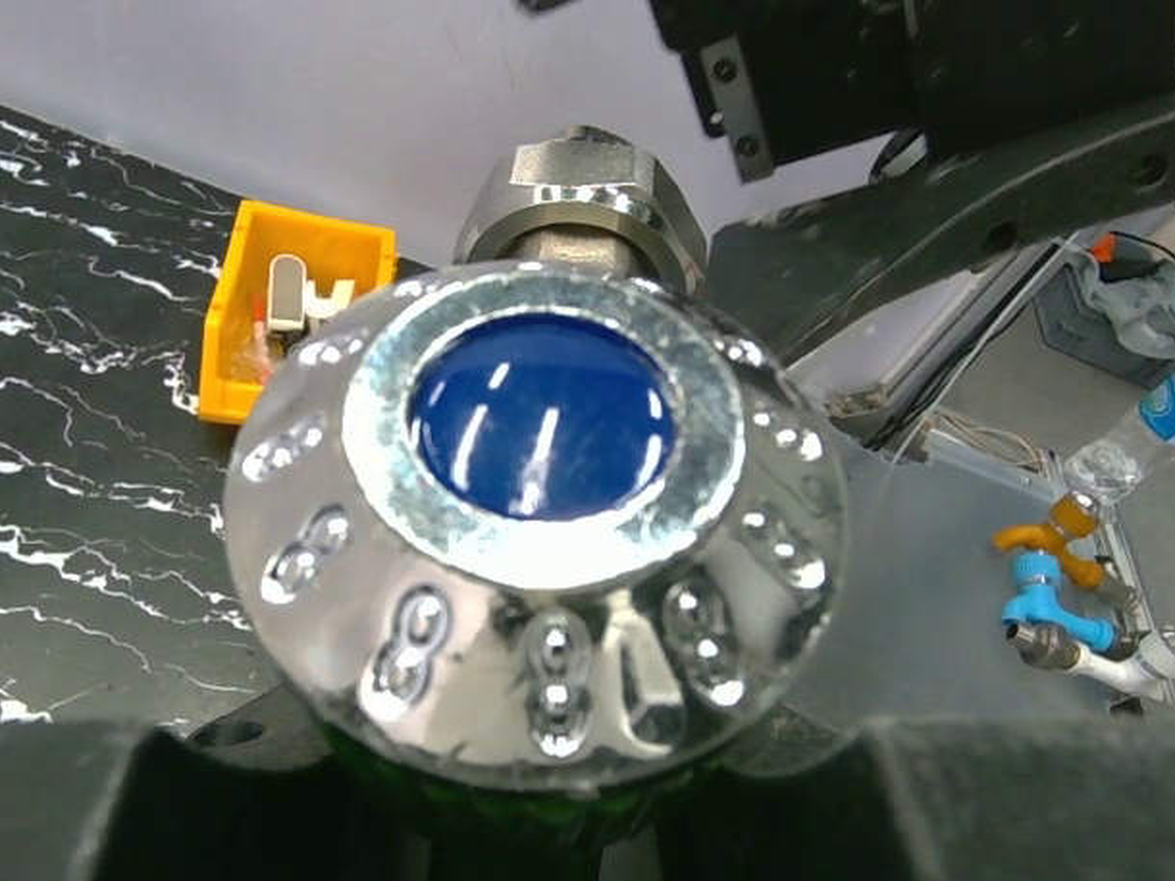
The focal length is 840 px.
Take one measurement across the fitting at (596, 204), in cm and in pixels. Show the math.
Real size ≈ 3.4 cm
Edges: (483, 189), (694, 218)
Apparent size = √((694 − 483)² + (218 − 189)²) = 213 px
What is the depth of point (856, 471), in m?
0.778
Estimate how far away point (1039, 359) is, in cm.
255.6
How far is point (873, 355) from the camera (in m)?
0.795
